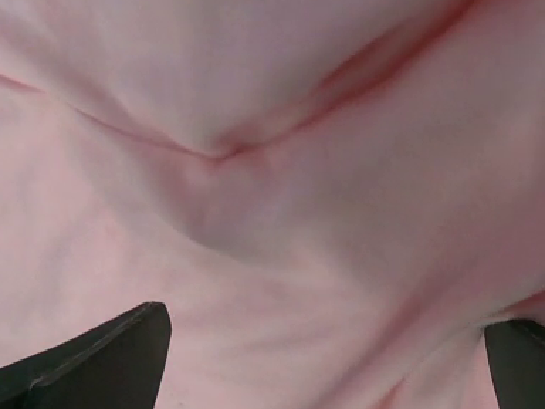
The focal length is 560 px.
- depth of the spot at (226,315)
- 16.6 cm
- From the camera's point of view, is the spot at (16,20) or the spot at (452,161) farther away?
- the spot at (16,20)
- camera to the spot at (60,361) distance pls
- 10.0 cm
